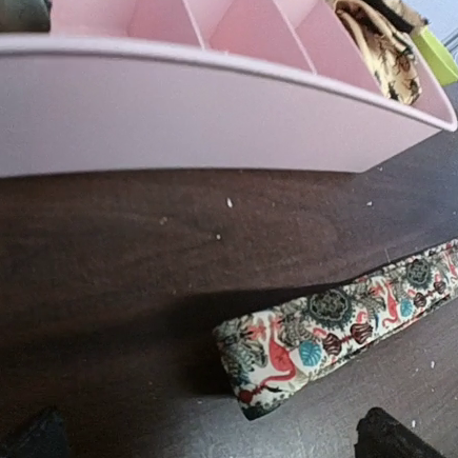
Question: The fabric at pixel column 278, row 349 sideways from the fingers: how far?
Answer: Right: 2.6 centimeters

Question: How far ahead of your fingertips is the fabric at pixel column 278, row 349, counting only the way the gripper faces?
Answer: 4.6 centimeters

